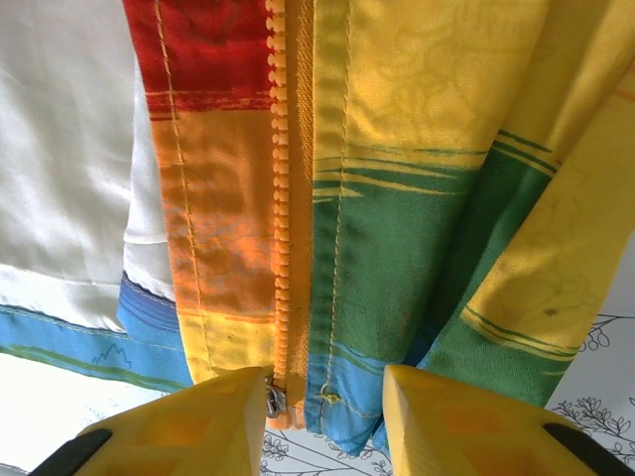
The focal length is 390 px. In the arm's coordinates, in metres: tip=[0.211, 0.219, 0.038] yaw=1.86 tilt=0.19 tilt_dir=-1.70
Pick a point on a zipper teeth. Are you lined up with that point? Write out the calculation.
Zipper teeth: pixel (276, 59)
Spot straight below the gripper: (334, 343)
Offset right in the image ≈ -0.012 m
Offset up in the image ≈ 0.073 m
Image right, in the arm's axes = (cos(yaw), sin(yaw)) = (cos(1.86), sin(1.86)) = (-0.285, 0.958)
Image up, in the arm's axes = (-sin(yaw), cos(yaw)) = (-0.958, -0.285)
Move = offset right · image right + offset up · image up = -0.012 · (-0.285, 0.958) + 0.073 · (-0.958, -0.285) = (-0.067, -0.032) m
Target = tip + move = (0.211, 0.219) + (-0.067, -0.032) = (0.144, 0.187) m
Length of the move = √((-0.067)² + (-0.032)²) = 0.074 m
Lined up (within 0.02 m)? 0.074 ≥ 0.02, so no
